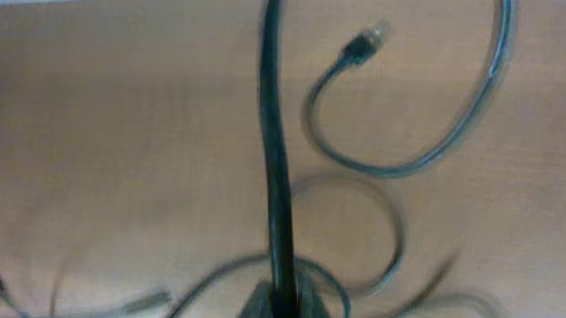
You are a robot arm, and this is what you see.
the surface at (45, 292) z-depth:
48 centimeters.
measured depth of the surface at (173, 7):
55 centimeters.
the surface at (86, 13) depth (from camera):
60 centimeters.
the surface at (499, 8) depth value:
41 centimeters.
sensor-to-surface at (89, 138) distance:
53 centimeters.
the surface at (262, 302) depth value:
8 centimeters.
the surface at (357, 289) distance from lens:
37 centimeters.
